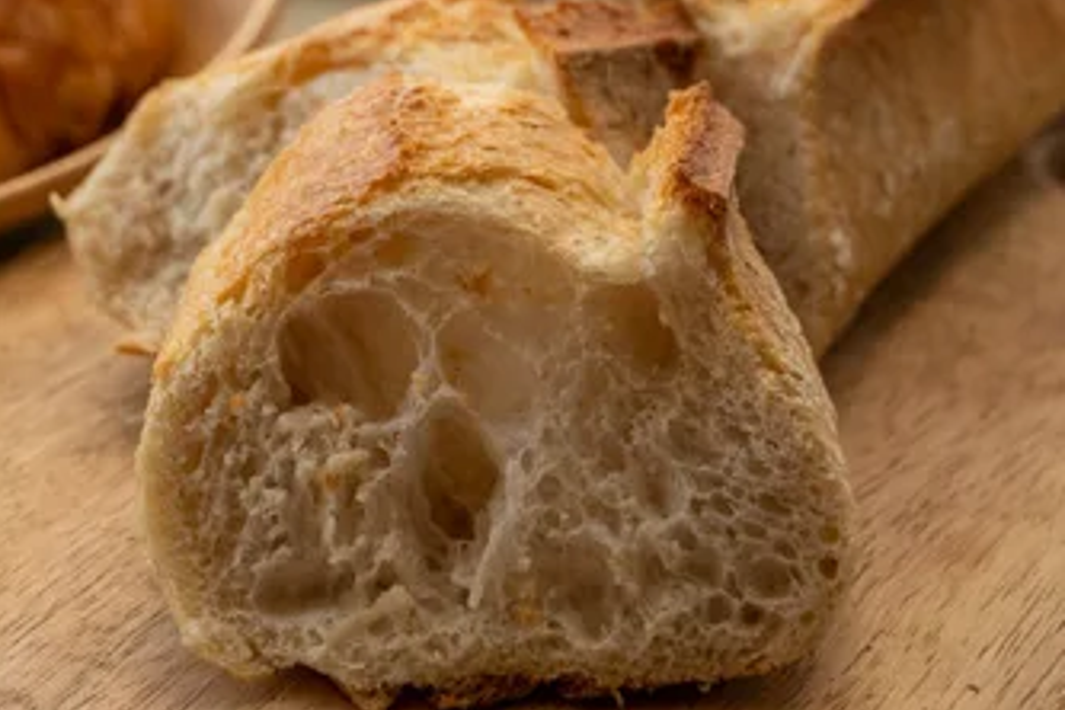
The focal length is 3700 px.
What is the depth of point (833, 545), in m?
0.372
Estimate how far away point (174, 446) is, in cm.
37.7
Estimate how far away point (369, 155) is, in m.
0.381
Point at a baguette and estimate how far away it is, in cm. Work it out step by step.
Location: (494, 414)
Edge pixels: (155, 375), (839, 458)
Size in pixels = √((839 − 155)² + (458 − 375)²) = 689 px
True size ≈ 7.0 cm
Depth = focal length × true size ÷ size in pixels = 3700 × 7.0 ÷ 689 = 37.6 cm
